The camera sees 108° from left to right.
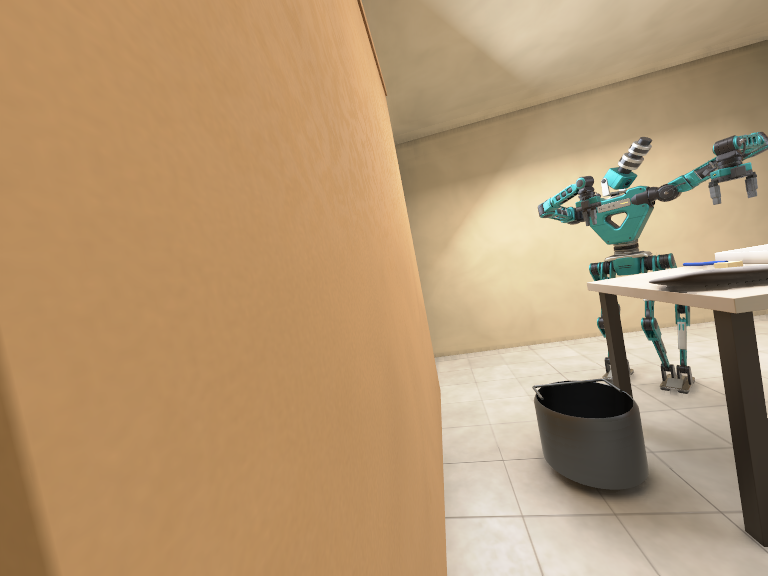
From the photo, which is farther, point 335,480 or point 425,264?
point 425,264

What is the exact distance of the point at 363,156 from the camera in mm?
558

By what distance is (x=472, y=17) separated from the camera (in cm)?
154.8

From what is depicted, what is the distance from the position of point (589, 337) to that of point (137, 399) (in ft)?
10.967

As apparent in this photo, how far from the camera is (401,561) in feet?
1.077

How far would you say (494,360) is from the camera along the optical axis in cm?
257.6

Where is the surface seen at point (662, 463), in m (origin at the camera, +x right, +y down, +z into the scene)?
(1.114, 0.702, 1.126)

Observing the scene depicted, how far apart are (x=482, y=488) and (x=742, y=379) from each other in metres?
0.910

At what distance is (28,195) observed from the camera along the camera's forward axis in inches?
2.91

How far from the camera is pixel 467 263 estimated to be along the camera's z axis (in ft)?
9.347

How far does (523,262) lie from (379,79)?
212.3 cm

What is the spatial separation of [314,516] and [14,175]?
20.5cm

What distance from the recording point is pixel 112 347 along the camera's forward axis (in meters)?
0.086

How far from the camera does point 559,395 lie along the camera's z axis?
4.463 feet

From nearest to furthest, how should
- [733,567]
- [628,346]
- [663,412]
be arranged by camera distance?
[733,567], [663,412], [628,346]

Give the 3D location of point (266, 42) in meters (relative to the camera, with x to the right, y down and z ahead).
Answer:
(-0.095, -0.198, 0.227)

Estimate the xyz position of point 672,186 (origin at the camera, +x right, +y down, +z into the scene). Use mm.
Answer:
(1487, -523, 1451)

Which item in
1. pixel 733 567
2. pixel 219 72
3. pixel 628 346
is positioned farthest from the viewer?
pixel 628 346

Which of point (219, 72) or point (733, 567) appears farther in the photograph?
point (733, 567)

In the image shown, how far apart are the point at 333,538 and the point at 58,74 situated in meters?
0.266

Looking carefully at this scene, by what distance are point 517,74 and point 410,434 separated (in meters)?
2.652

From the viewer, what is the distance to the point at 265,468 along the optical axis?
0.141 metres

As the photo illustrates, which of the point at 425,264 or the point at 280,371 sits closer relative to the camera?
the point at 280,371
